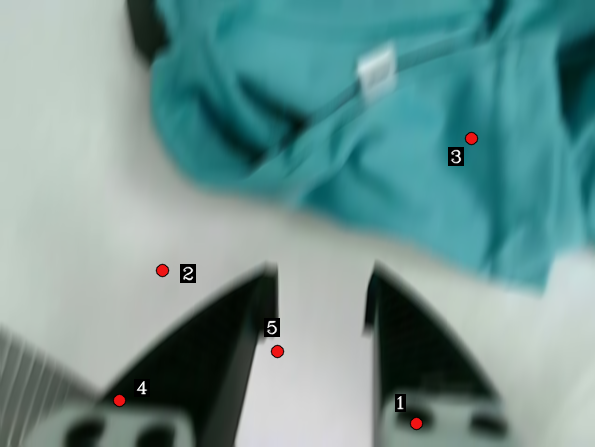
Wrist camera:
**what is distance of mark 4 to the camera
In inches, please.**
3.2

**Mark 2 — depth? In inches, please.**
9.0

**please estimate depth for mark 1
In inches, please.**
3.0

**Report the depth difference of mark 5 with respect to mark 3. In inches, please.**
2.8

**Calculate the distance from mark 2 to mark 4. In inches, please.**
6.0

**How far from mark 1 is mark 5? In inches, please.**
5.7

